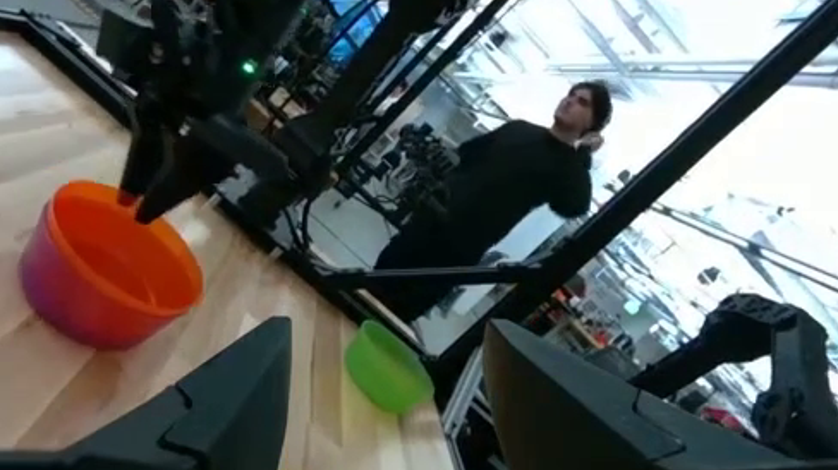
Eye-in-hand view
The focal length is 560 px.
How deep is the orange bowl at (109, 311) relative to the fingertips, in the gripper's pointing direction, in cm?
20.8 centimetres.
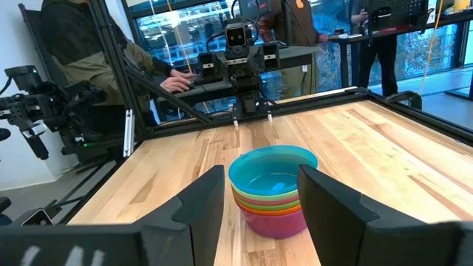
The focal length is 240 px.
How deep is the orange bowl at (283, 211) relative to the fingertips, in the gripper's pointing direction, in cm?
12.8 centimetres.
